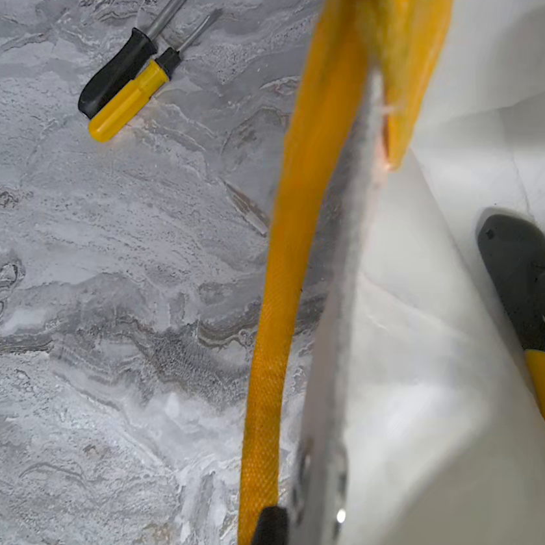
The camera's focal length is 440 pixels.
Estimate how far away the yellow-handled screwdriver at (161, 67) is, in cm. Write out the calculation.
Real size ≈ 14.1 cm
Opposite edges: (92, 137), (220, 9)
Size in the image = √((220 − 92)² + (137 − 9)²) = 181 px
Distance from the camera = focal length × real size ÷ size in the image = 440 × 14.1 ÷ 181 = 34.3 cm
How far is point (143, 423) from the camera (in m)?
0.305
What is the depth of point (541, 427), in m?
0.255
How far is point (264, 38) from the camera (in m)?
0.343
